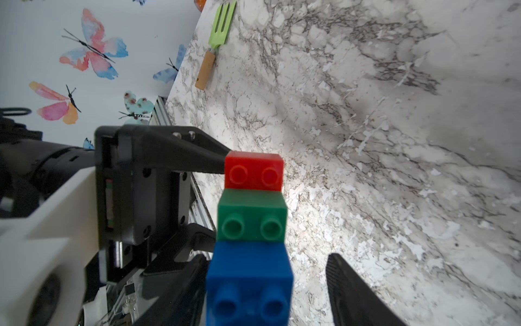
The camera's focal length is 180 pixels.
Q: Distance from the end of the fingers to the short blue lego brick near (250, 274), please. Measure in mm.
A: 31 mm
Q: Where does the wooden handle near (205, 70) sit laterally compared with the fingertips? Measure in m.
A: Left 0.134 m
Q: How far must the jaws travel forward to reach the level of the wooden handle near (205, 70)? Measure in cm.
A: 40.2 cm
